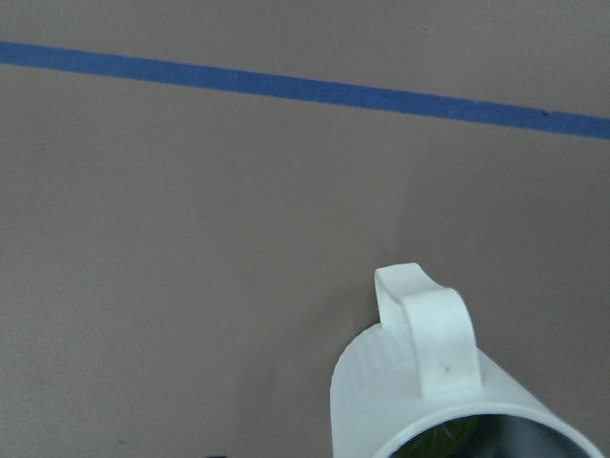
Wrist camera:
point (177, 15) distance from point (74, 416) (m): 0.200
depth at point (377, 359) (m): 0.180
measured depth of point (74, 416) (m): 0.221
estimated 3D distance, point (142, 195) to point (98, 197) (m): 0.021
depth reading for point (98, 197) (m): 0.210
